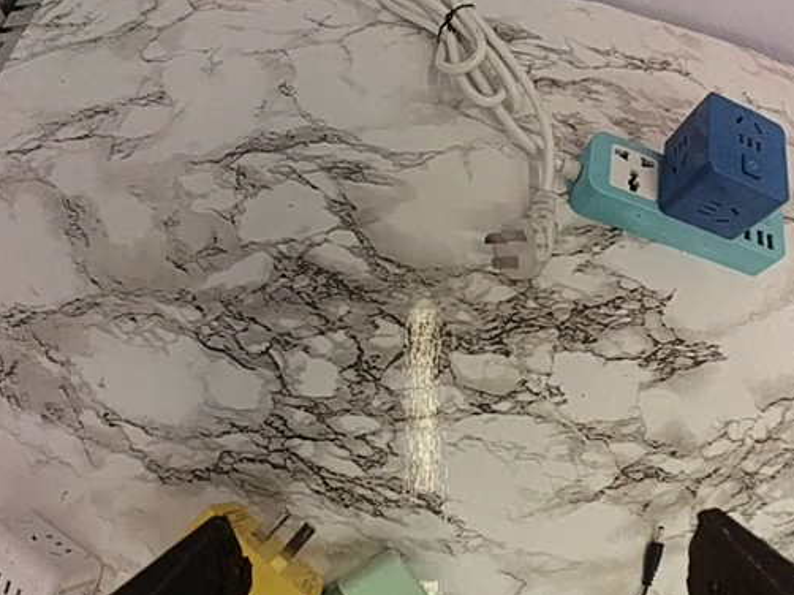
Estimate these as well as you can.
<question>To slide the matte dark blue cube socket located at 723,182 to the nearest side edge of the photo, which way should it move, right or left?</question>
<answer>Right.</answer>
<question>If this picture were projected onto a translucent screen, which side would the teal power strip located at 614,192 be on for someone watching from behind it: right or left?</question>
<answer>Left.</answer>
